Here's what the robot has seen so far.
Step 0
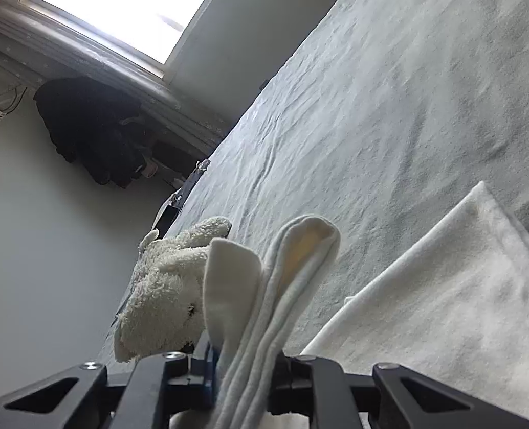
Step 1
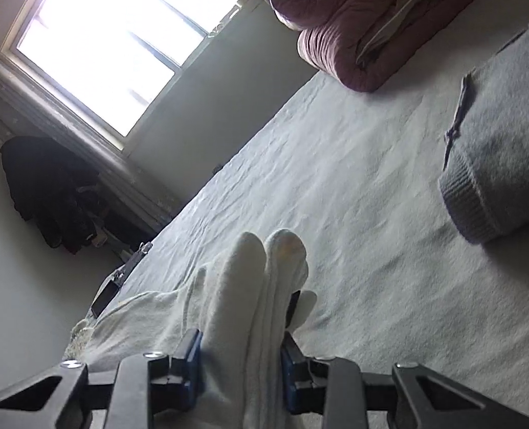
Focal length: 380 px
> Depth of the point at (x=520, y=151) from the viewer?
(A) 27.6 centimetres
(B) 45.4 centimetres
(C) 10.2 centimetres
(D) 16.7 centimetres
D
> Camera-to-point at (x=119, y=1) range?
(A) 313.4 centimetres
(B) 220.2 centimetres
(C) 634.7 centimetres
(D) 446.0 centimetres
B
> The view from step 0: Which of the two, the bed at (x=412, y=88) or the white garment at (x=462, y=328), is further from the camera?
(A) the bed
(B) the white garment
A
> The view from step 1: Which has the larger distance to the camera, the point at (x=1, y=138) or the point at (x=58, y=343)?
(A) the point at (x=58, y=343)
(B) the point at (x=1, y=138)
B
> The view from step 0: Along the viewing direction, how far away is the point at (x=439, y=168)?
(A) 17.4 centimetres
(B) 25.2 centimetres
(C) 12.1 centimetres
B
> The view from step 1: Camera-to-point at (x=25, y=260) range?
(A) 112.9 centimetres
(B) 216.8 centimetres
B
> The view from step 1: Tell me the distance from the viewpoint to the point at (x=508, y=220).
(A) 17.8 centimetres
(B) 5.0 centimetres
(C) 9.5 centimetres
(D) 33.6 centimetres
A
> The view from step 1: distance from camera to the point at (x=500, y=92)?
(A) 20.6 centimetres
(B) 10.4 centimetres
A
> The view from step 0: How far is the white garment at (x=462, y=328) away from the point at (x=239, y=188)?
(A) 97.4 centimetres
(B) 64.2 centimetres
B
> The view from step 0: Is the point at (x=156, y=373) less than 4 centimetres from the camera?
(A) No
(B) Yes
A
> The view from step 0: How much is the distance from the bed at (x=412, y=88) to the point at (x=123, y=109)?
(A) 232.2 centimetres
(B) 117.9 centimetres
A
